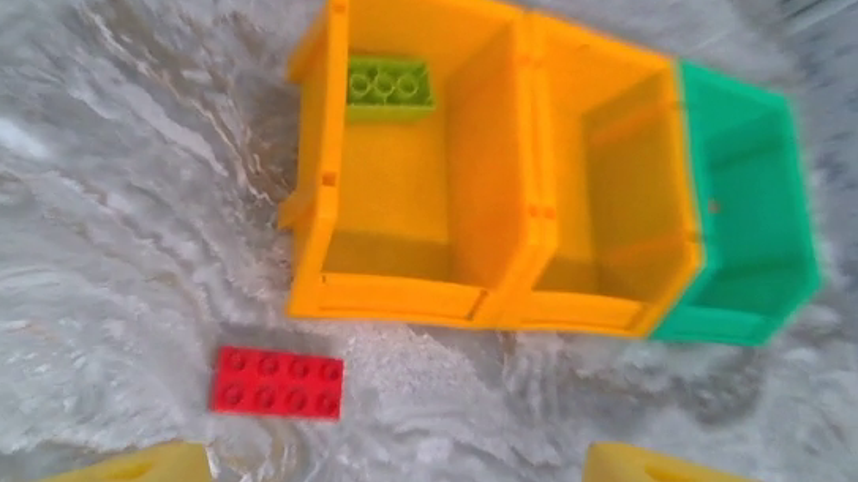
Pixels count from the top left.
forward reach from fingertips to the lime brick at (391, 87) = 30.3 cm
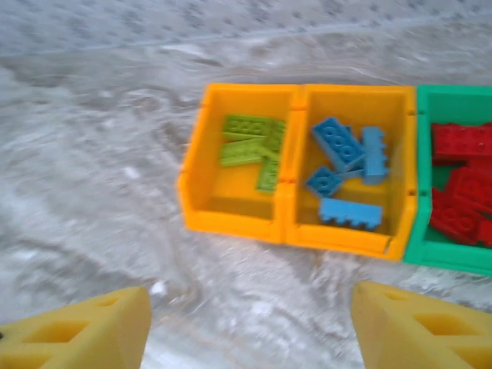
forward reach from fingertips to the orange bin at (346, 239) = 18.5 cm
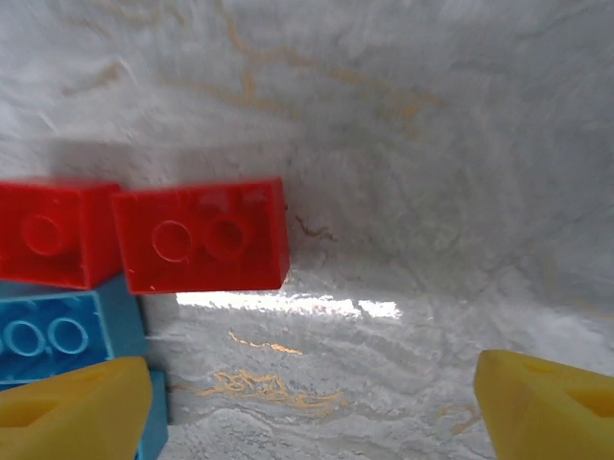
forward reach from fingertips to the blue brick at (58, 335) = 2.8 cm
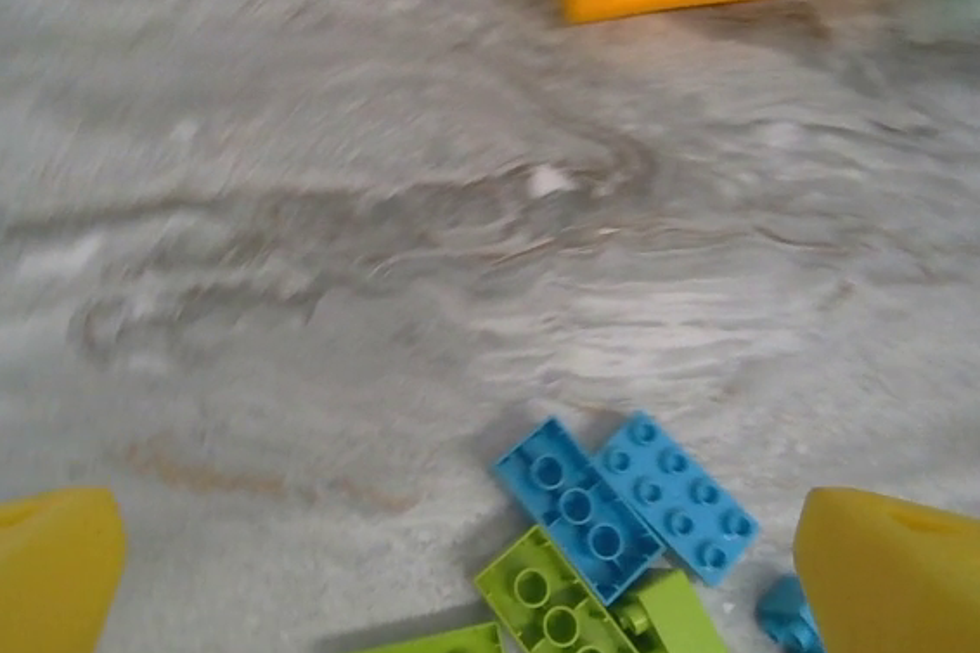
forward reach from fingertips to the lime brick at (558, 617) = 9.8 cm
